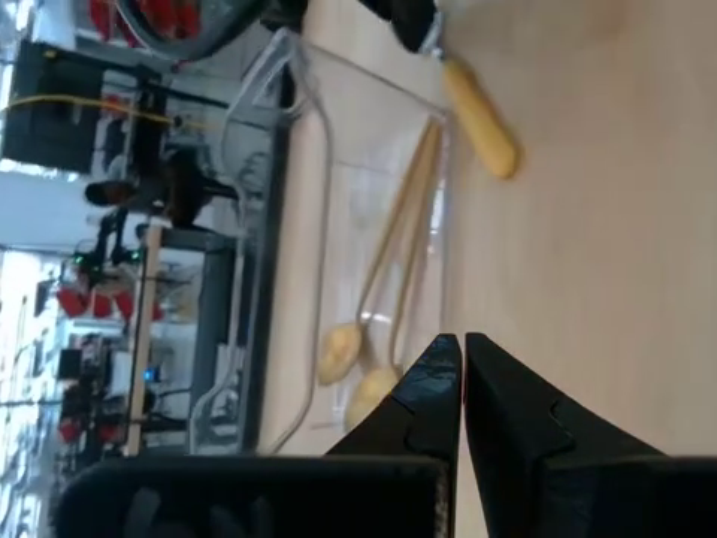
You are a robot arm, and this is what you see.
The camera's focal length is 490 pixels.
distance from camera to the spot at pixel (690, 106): 16.1 centimetres
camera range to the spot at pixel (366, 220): 38.4 centimetres
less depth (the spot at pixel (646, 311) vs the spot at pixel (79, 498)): the spot at pixel (79, 498)
